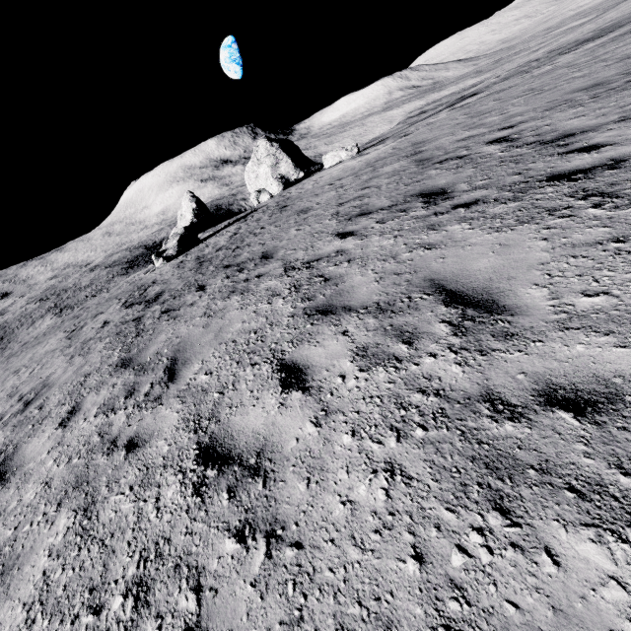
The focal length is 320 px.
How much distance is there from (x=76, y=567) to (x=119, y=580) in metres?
0.59

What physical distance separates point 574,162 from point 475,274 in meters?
3.18

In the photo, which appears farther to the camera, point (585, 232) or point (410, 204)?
point (410, 204)

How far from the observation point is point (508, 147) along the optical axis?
271 inches

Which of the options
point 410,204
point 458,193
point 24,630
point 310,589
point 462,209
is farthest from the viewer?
point 410,204

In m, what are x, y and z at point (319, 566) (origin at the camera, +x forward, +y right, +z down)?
(1.80, 0.03, 1.44)

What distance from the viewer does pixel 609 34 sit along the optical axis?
13969 mm

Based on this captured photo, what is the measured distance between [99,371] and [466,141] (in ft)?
35.8

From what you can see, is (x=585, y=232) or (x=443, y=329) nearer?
(x=443, y=329)

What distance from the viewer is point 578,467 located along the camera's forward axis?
167 centimetres

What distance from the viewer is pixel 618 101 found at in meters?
6.19

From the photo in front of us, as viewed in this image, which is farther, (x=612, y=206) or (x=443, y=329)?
(x=612, y=206)

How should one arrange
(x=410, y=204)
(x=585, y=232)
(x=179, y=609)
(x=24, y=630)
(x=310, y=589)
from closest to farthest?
(x=310, y=589)
(x=179, y=609)
(x=24, y=630)
(x=585, y=232)
(x=410, y=204)

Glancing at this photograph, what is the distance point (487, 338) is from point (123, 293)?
643 inches

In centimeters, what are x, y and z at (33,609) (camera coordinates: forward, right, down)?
(239, -214, 223)

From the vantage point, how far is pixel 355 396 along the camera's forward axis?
273cm

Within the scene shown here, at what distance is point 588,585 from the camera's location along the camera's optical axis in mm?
1326

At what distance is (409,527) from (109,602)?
213 centimetres

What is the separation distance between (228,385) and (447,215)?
14.1 ft

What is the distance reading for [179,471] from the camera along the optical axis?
2.91m

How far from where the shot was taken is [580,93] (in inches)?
313

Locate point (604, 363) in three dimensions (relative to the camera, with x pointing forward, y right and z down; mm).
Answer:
(2055, 1885, 311)

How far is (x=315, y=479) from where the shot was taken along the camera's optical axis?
2258 millimetres
